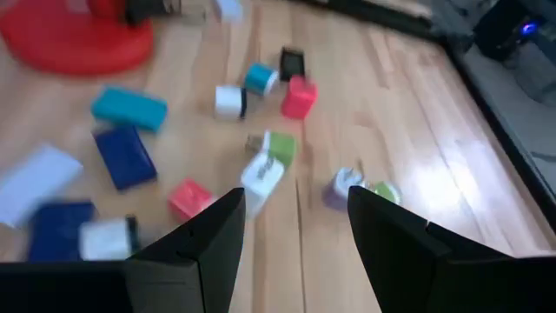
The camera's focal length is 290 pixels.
- Which of the teal block seen at column 124, row 107 or the red plug-in charger cube seen at column 300, row 99 does not have the other one to its right, from the camera's view?
- The red plug-in charger cube
- If this were one lens of a stereo pair, which would show the smaller disparity between left and right images: the red plug-in charger cube seen at column 300, row 99 or the white block seen at column 39, row 176?
- The red plug-in charger cube
- Bucketing x into two bins where bin 0 is the right half, which does the white block seen at column 39, row 176 fall in, column 0 or column 1?
- Column 1
- If the camera pans right, will the teal block seen at column 124, row 107 drift toward the middle of the frame?
- No
- If your eyes travel down the frame, which of the white block seen at column 39, row 176 or the red plug-in charger cube seen at column 300, row 99 is the final one they meet?
- The white block
- Do you disagree or agree: the gripper isn't to the right of the white block seen at column 39, row 176 in the wrist camera image.
- Disagree
